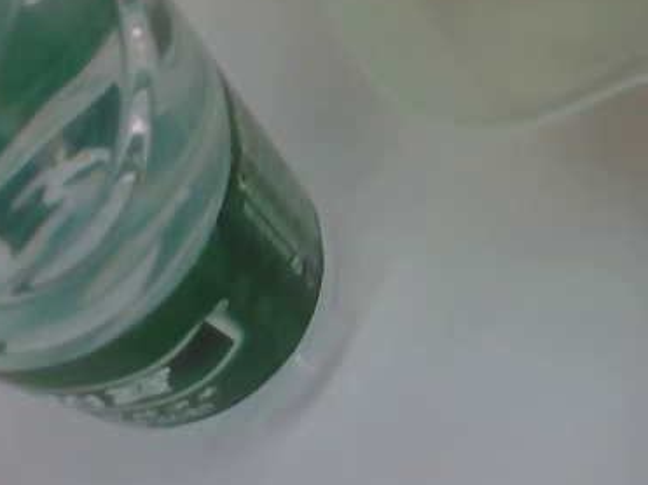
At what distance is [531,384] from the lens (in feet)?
0.677

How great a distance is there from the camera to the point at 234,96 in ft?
0.517

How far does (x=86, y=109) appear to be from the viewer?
0.382 feet

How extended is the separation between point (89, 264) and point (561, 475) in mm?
112

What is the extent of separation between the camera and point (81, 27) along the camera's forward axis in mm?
115

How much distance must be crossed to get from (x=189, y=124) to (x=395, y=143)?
10.1 cm

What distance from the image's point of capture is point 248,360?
175 millimetres

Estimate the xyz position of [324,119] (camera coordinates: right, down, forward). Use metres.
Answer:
(0.000, -0.027, 0.235)

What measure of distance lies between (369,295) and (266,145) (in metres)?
0.059

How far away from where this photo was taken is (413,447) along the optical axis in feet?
0.683

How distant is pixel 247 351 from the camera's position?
17.3 centimetres

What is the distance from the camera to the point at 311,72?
23.9 cm

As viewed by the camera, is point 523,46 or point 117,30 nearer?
point 117,30

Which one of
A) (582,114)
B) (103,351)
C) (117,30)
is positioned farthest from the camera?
(582,114)

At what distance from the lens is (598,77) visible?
0.729 ft

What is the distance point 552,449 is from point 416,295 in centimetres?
4.2

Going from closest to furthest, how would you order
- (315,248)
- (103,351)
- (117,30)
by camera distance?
(117,30)
(103,351)
(315,248)

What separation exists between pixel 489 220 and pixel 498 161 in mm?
13

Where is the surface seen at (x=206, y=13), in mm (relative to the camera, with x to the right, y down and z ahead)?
(-27, -53, 250)

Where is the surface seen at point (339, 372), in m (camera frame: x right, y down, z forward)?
(0.003, 0.027, 0.217)

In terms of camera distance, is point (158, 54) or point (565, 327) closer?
point (158, 54)

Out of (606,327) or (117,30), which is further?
(606,327)

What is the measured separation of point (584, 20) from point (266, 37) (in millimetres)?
71
